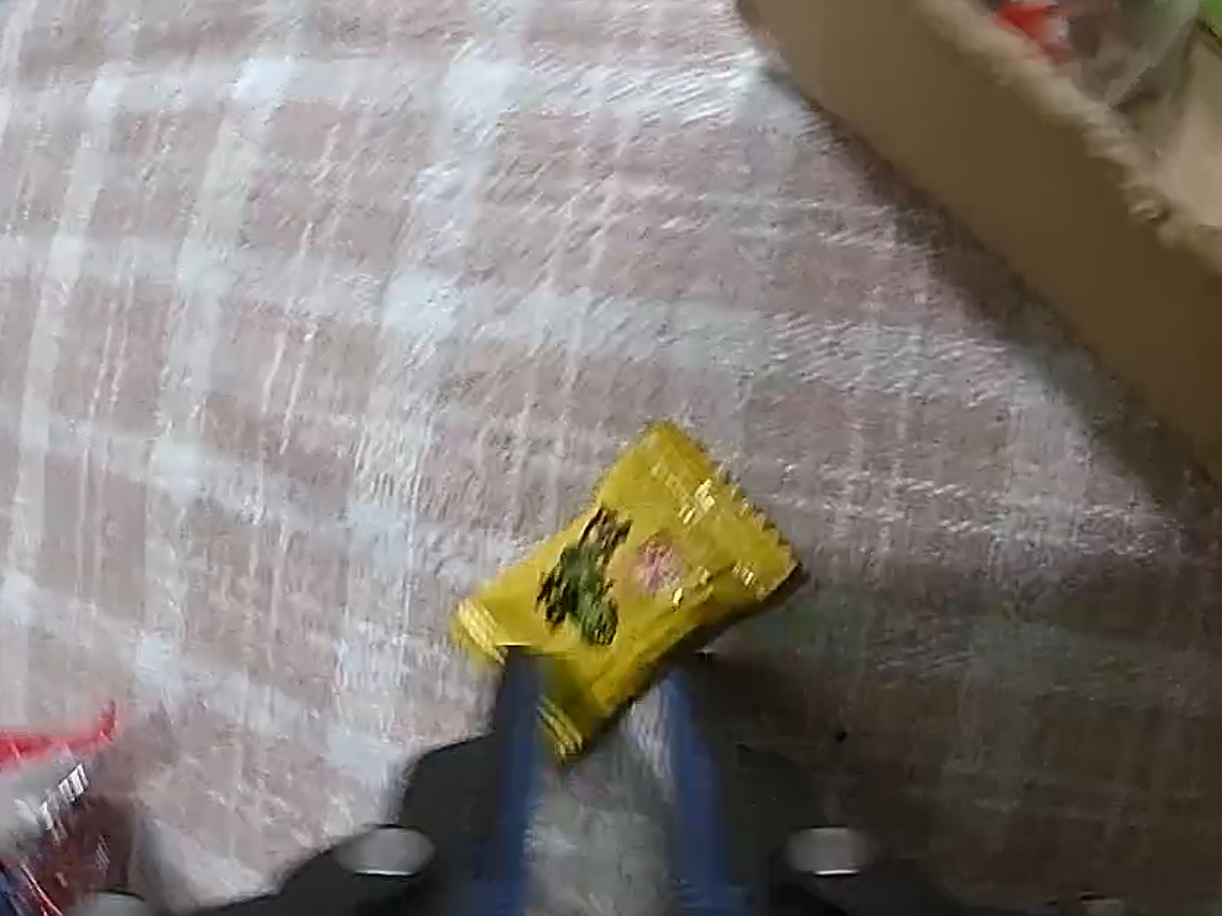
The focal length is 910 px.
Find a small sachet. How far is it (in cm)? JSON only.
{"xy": [628, 587], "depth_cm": 11.3}
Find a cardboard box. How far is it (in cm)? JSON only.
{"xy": [1016, 97], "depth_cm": 5.3}
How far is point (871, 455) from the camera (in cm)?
10.9
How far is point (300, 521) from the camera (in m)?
0.136
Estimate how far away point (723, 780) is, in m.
0.091
